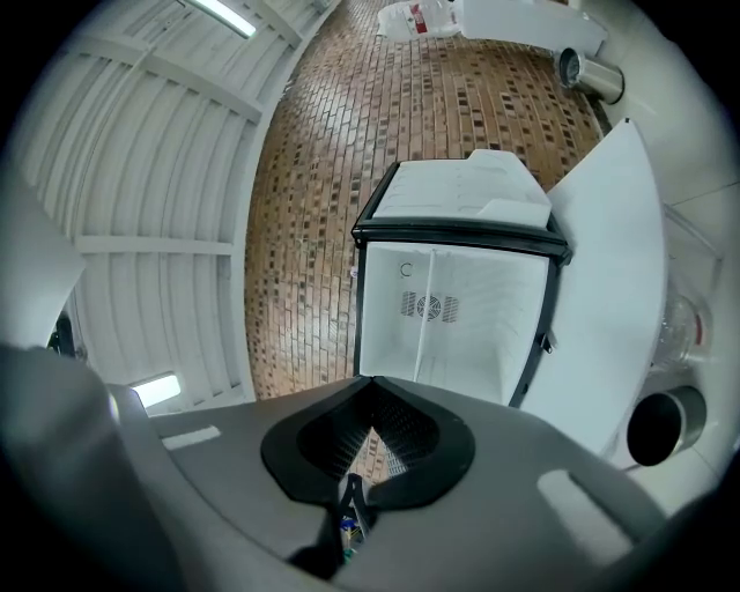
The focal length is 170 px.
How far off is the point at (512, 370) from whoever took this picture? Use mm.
About 345 mm from the camera.
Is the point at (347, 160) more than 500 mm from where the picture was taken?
Yes
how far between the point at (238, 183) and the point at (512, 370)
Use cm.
They're about 221.8 cm apart.
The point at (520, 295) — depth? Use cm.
Roughly 37.5 cm.
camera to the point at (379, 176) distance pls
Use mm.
750 mm or so.
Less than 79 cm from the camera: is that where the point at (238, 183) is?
No
